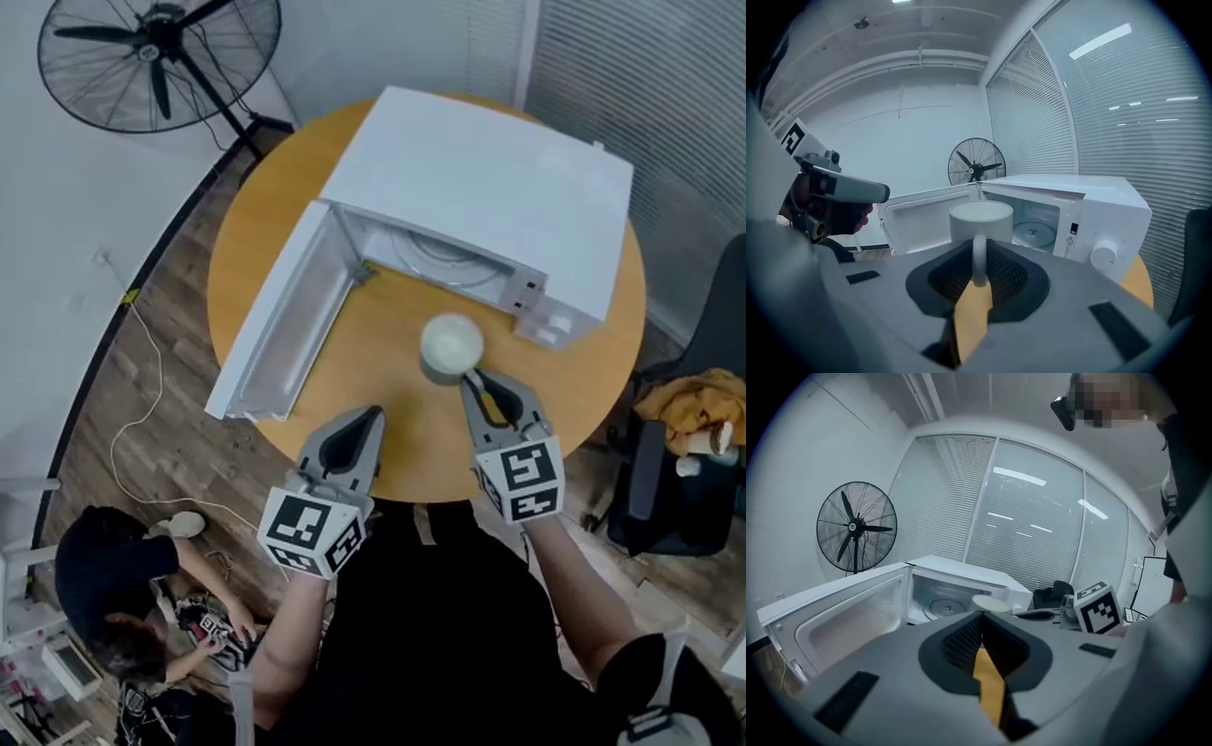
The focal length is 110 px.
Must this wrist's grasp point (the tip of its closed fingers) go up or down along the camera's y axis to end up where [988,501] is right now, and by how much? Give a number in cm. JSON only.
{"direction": "up", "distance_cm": 57.8}

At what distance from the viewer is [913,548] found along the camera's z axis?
100.4 cm

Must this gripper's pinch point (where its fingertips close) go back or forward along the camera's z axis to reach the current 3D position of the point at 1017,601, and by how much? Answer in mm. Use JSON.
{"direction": "forward", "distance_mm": 240}

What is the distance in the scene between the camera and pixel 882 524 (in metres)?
0.803

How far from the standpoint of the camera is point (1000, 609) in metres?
0.195

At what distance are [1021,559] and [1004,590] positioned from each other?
65.2 centimetres

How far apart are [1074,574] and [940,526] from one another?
1407 millimetres

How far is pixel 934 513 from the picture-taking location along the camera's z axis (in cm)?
96.8

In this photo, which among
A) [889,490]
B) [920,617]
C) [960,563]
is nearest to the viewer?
[920,617]

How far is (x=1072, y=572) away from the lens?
91.8cm

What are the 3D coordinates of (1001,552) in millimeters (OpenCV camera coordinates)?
(187, -54, 955)

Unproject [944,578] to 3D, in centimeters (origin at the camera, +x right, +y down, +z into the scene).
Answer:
(-11.6, 6.6, 34.7)

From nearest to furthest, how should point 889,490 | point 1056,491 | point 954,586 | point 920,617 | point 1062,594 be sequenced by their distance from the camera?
point 920,617 < point 954,586 < point 1062,594 < point 1056,491 < point 889,490

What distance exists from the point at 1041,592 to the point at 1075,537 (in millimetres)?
667

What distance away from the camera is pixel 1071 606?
15.8 cm

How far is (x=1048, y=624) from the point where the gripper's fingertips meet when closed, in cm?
13.7

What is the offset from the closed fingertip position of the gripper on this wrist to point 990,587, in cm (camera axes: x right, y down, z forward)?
(3.0, 4.6, 26.0)

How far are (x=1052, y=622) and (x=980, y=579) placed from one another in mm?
247

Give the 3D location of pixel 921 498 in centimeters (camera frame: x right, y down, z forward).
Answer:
(-59.0, -61.1, 96.3)

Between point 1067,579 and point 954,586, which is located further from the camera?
point 1067,579

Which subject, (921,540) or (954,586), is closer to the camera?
(954,586)

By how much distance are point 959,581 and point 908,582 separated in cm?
17.4

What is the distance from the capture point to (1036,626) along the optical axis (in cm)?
6.7

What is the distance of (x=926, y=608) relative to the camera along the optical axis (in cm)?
43.3

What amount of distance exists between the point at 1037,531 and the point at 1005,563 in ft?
1.373

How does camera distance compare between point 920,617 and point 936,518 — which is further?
point 936,518

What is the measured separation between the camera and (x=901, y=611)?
29.8cm
